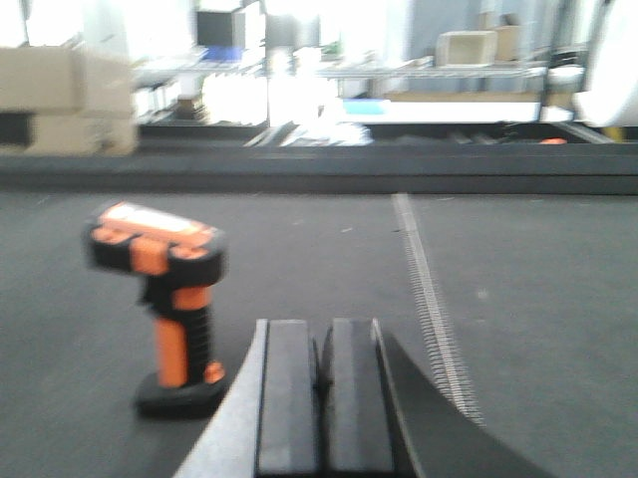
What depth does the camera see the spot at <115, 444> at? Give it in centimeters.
Approximately 40.8 cm.
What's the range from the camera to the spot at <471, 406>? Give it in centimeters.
Its depth is about 44.4 cm.
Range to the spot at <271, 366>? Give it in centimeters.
The spot at <271, 366> sits about 9.7 cm away.
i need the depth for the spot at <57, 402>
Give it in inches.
Looks like 17.9 in.
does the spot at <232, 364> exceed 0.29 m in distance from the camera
Yes.
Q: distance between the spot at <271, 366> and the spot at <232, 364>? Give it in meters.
Estimated: 0.430 m.
